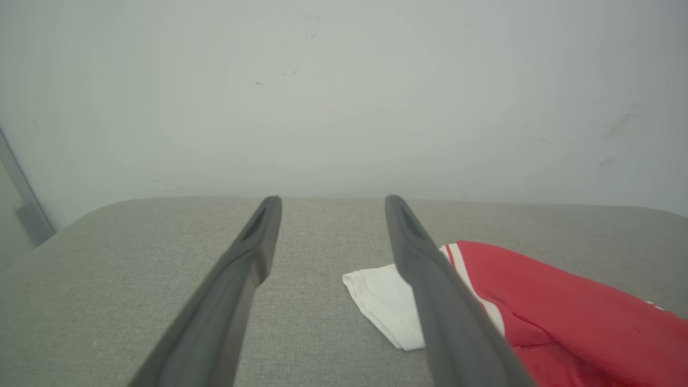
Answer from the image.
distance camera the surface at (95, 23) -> 46.4 centimeters
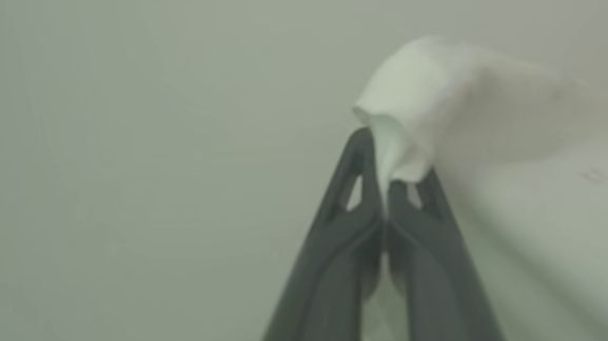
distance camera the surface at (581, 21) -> 26.6 centimeters
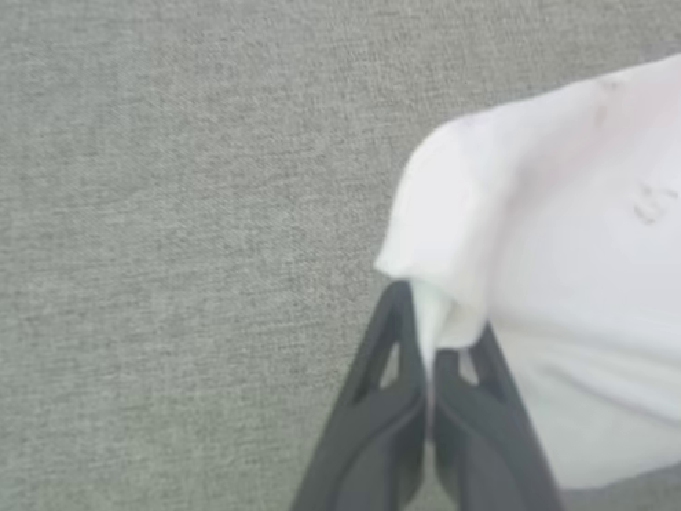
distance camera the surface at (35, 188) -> 19.4 centimeters
